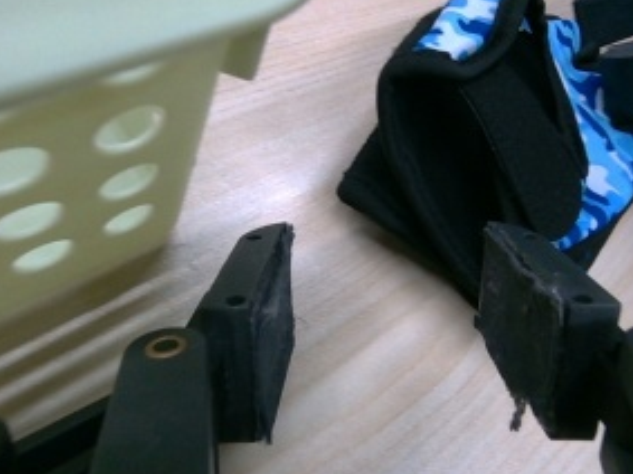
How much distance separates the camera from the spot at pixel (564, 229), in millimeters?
Estimated at 119 mm.

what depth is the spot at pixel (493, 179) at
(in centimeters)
About 12.3 cm from the camera.

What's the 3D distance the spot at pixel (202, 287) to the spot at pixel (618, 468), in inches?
It comes to 3.4 in.

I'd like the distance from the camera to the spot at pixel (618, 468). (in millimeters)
Around 62 mm.

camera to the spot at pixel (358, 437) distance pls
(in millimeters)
The depth is 111 mm.

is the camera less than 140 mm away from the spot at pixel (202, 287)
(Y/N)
Y

